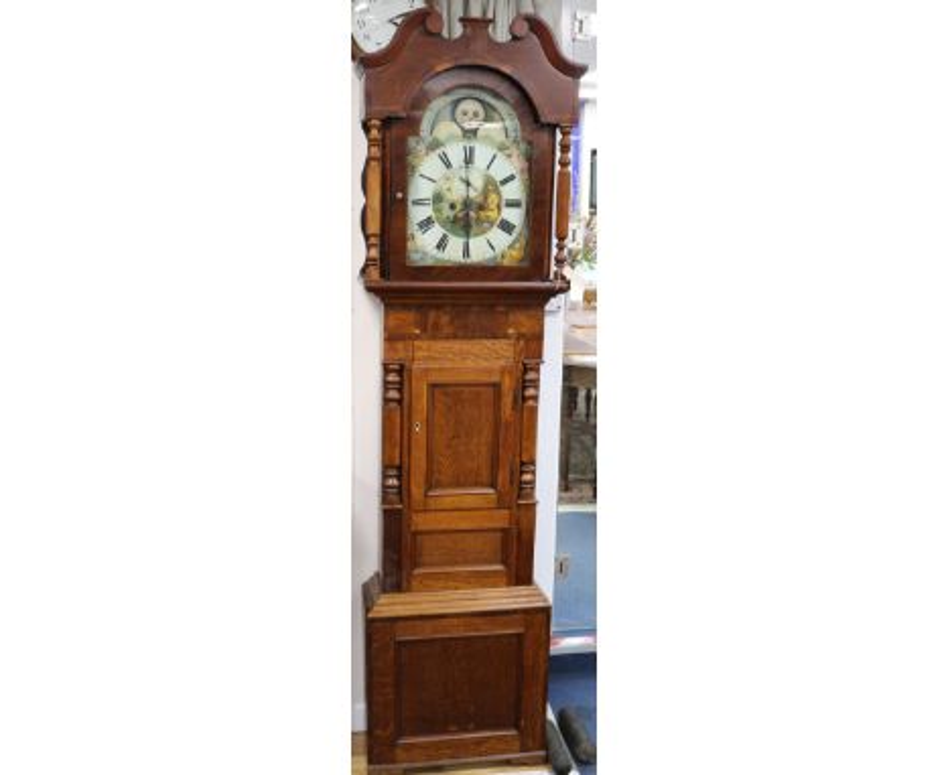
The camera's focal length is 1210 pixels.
The camera is separated from the rectangular door panel near (461, 437) by 3.65 metres.
The z-distance from the camera to the painted clock dial near (467, 183) is 3.47 metres.
The estimated depth of point (551, 439) from the camera is 3.81 metres.
Measured from the camera, point (563, 90) is 3.43 metres away.
